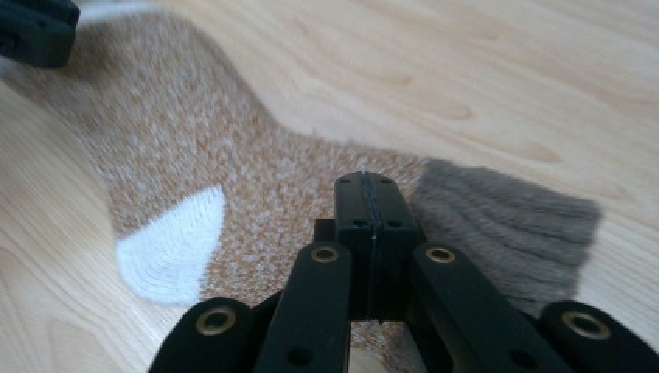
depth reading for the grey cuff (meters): 0.164
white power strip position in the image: no white power strip in view
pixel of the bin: bin not visible
